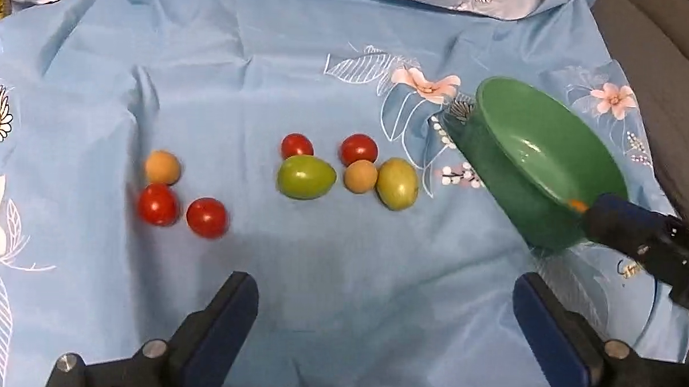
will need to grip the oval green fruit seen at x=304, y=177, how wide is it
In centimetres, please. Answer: Roughly 4.5 centimetres
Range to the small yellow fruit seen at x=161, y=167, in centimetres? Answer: Roughly 21.1 centimetres
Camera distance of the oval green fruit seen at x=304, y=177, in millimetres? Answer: Roughly 247 millimetres
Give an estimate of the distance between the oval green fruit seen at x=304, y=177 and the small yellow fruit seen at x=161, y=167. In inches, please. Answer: Roughly 4.2 inches
